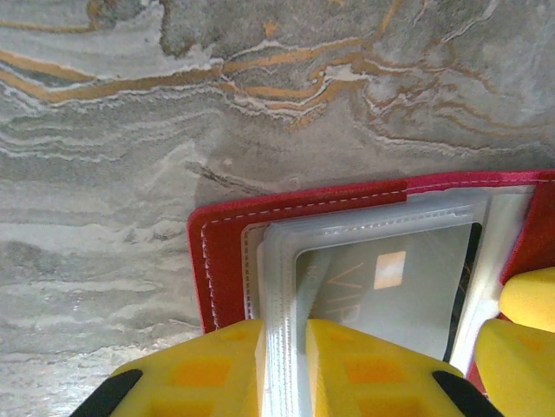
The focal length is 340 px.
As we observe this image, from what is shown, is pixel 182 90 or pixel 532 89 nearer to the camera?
pixel 182 90

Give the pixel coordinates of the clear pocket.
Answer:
(279, 287)

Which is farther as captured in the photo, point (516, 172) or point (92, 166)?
point (516, 172)

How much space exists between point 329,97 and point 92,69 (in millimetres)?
48

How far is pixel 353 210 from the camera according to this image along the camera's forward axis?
8.7cm

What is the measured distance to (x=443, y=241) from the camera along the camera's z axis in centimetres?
9.4

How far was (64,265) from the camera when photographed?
7.6cm

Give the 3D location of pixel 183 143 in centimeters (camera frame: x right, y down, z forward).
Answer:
(-2.1, -1.4, 7.2)

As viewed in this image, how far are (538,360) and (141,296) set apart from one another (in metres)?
0.10

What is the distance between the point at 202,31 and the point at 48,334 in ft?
0.26

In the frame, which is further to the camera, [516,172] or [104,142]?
[516,172]

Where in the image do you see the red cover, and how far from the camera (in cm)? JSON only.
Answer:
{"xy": [221, 252], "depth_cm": 8.2}

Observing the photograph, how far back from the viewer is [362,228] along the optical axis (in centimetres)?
8.4

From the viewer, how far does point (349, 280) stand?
88 millimetres

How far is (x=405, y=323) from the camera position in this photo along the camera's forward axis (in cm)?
10.2

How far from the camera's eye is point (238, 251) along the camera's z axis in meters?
0.08

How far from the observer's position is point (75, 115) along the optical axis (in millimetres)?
64

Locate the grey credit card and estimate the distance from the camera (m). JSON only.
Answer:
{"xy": [399, 295], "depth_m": 0.096}

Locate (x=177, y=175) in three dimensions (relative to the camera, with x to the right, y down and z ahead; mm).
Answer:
(-23, -7, 75)

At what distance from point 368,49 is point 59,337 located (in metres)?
0.10
